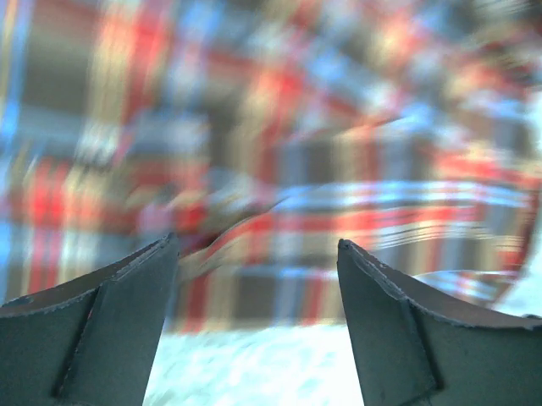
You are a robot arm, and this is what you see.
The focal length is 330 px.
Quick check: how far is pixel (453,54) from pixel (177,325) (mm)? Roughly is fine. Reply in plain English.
Close to 410 mm.
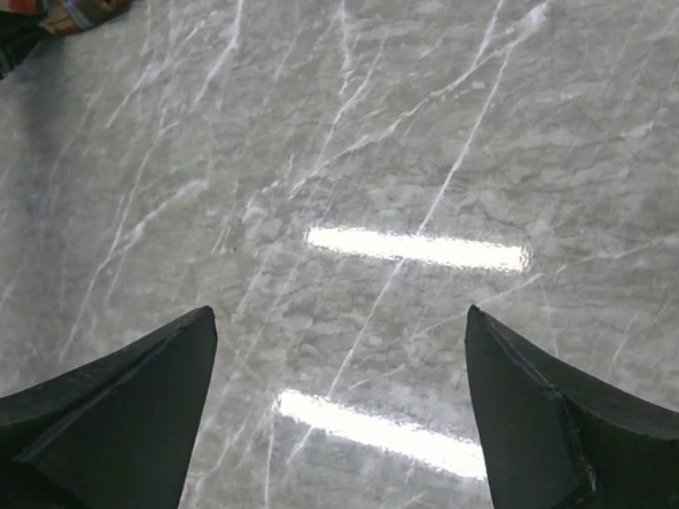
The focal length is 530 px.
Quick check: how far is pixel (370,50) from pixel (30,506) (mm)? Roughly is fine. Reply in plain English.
Close to 387 mm.
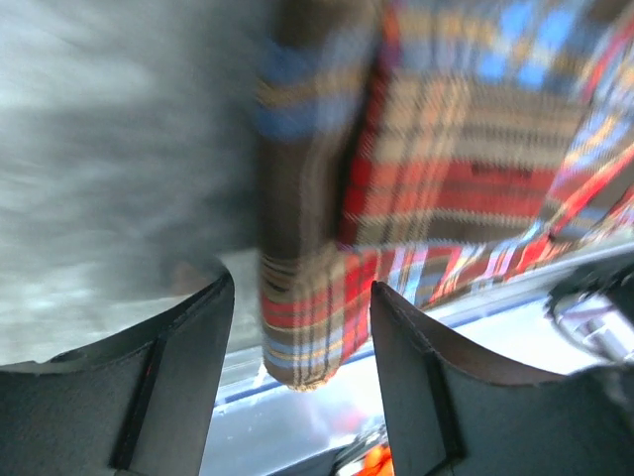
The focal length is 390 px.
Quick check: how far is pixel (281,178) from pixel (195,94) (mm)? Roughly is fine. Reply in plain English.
Close to 27 mm.
